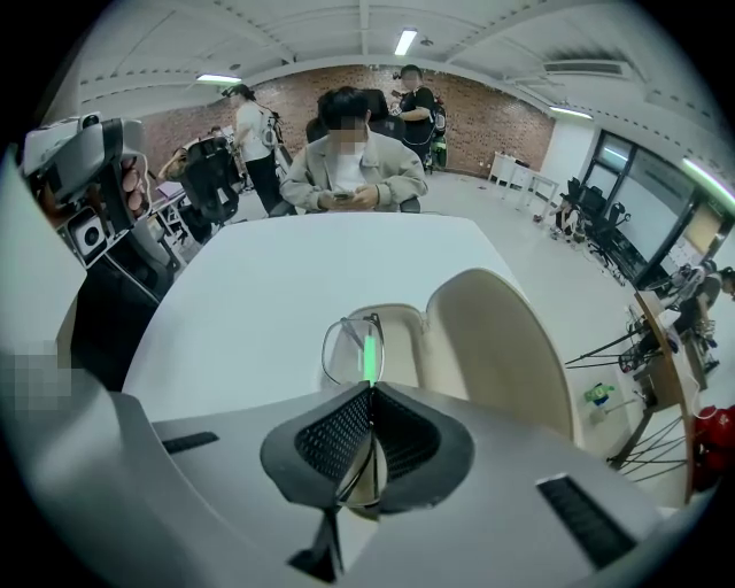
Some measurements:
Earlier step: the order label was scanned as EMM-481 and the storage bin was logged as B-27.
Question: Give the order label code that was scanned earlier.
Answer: EMM-481

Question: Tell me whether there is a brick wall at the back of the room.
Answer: Yes, there is a brick wall at the back of the room.

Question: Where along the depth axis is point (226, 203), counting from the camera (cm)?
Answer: 160.6 centimetres

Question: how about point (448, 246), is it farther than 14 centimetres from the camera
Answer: yes

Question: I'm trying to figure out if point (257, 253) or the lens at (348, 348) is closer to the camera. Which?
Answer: the lens at (348, 348)

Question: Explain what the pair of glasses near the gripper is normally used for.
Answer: Glasses are normally worn to help a person see more clearly.

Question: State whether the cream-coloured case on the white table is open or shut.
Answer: Open

